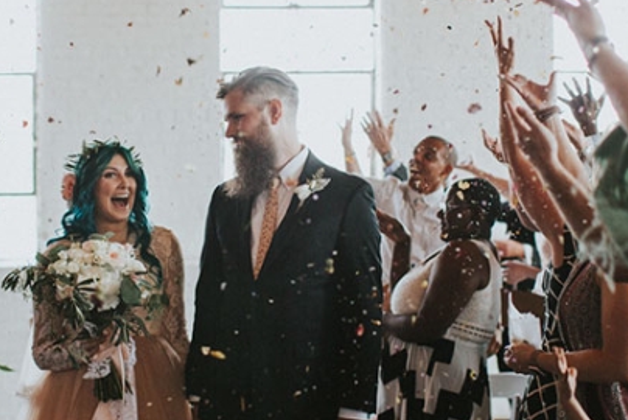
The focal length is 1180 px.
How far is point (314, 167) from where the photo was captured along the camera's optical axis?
395cm

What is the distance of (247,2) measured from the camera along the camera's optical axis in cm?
903

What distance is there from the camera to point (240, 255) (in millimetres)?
3886

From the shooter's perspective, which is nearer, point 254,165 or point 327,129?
point 254,165

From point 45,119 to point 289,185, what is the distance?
16.9 feet

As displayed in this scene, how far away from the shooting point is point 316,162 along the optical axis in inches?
157

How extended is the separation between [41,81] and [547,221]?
6166 mm

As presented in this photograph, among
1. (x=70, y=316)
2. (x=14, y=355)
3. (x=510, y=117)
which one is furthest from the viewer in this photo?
(x=14, y=355)

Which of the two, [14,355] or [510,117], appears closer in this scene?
[510,117]

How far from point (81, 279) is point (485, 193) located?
1.46 meters

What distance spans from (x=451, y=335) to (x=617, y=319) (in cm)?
131

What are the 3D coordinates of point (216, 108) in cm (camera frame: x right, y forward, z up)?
(-72, 874, 76)

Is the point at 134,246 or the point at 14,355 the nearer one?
the point at 134,246

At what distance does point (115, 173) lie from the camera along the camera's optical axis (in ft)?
14.0

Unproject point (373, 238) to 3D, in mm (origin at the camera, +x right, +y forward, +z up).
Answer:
(193, 3881, -94)

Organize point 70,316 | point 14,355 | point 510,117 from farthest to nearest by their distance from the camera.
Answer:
point 14,355 > point 70,316 > point 510,117

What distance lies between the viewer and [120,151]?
431 centimetres

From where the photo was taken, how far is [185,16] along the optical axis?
346 inches

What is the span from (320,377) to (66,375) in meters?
0.92

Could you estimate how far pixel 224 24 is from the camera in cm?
898

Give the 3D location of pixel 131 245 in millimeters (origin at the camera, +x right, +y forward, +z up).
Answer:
(-663, 4247, -127)

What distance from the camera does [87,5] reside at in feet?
28.5

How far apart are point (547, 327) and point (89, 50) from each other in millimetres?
5823
